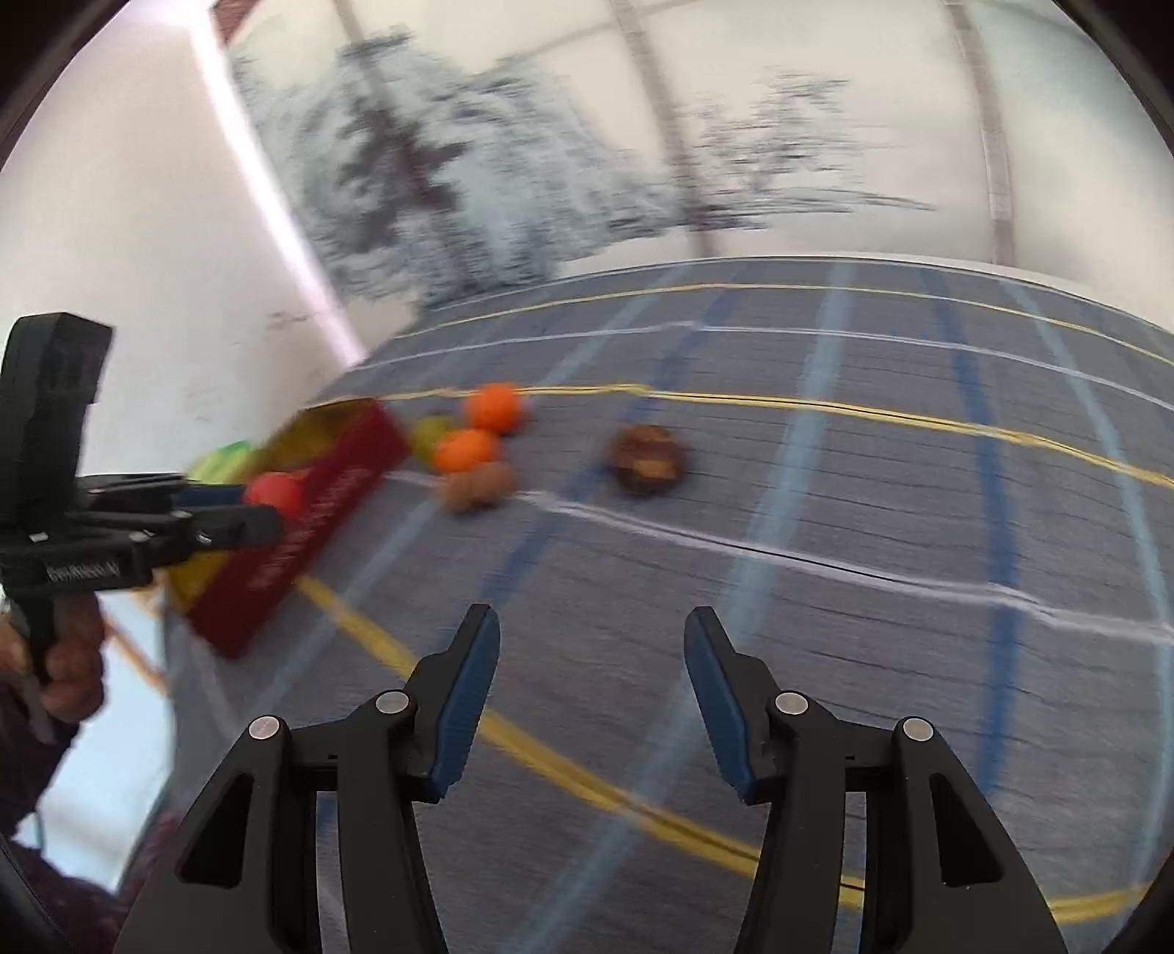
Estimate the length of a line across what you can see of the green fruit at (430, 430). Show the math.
Physical size ≈ 3.3 cm
Endpoints: (415, 456), (440, 415)
Apparent size = √((440 - 415)² + (456 - 415)²) = 48 px
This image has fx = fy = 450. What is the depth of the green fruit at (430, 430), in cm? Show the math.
Depth = focal length · physical size / apparent size = 450 · 3.3 / 48 = 30.9 cm
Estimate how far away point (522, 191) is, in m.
0.676
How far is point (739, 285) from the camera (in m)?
0.418
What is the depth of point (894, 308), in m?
0.298
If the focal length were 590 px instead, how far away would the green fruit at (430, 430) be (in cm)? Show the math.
Depth = focal length · physical size / apparent size = 590 · 3.3 / 48 = 40.6 cm
